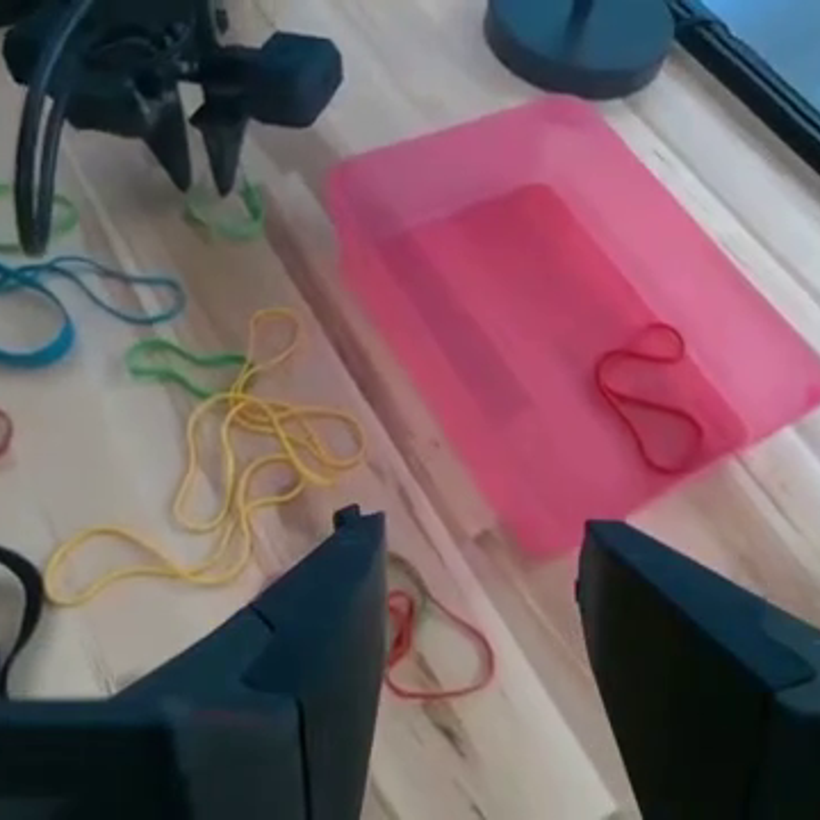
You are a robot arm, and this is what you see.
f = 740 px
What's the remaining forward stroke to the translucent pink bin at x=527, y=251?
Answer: 0.399 m.
